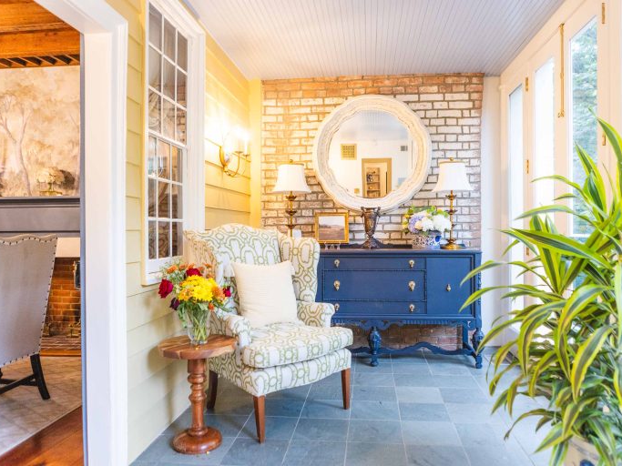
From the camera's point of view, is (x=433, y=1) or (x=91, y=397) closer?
(x=91, y=397)

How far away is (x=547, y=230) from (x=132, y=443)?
2.19m

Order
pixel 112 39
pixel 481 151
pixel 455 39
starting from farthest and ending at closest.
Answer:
pixel 481 151 → pixel 455 39 → pixel 112 39

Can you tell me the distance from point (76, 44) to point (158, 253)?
8.44 feet

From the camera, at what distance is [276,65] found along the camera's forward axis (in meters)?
3.72

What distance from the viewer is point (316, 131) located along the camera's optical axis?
4020 mm

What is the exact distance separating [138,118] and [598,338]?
2281 millimetres

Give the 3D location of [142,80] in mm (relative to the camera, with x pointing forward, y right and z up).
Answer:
(2291, -910, 825)

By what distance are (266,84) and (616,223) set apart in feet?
11.1

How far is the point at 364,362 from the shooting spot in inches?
142

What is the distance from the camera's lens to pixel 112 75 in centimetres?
200

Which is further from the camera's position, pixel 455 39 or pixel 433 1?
pixel 455 39

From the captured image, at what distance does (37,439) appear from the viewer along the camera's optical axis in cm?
240

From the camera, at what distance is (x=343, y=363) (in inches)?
103

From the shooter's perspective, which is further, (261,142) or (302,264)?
(261,142)

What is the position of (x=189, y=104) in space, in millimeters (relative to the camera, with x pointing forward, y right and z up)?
(2900, -831, 886)

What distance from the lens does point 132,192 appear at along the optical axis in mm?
2209

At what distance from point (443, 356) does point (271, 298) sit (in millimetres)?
1930

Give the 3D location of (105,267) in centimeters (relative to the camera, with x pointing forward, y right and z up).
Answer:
(200, -97, -16)

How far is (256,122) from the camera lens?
4.09 m

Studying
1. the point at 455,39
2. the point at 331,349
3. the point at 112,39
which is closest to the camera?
the point at 112,39

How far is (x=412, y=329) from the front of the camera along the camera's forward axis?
390 centimetres

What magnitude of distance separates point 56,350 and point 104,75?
316cm
